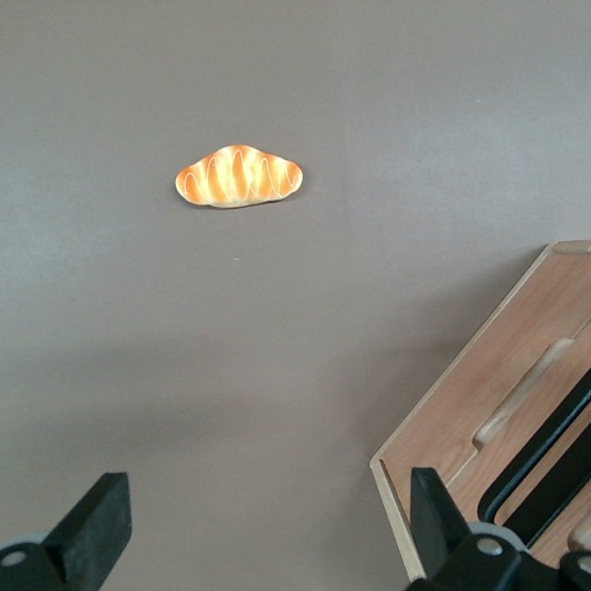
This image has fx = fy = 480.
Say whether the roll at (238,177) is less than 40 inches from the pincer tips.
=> yes
